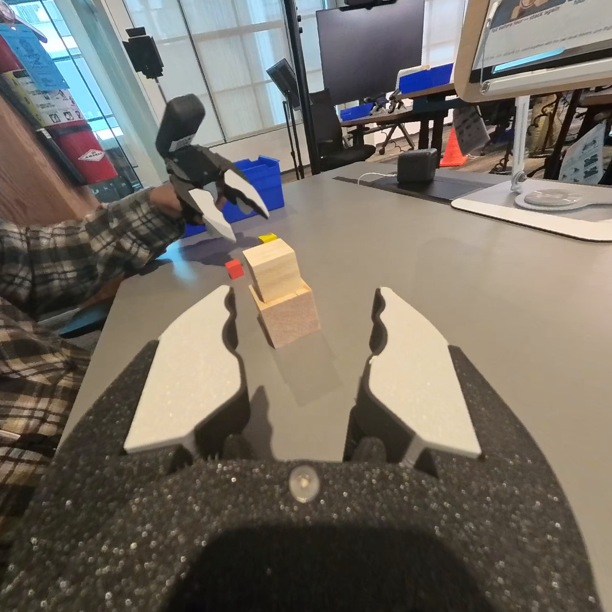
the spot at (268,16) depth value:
4049 millimeters.
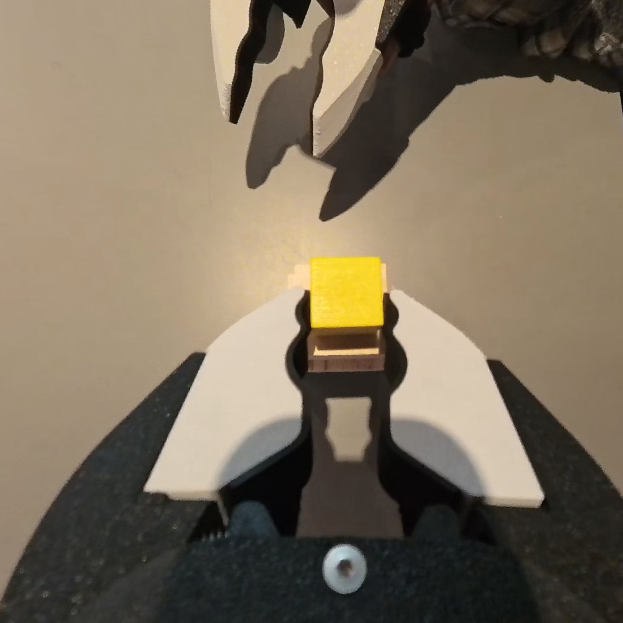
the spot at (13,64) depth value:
278 millimeters.
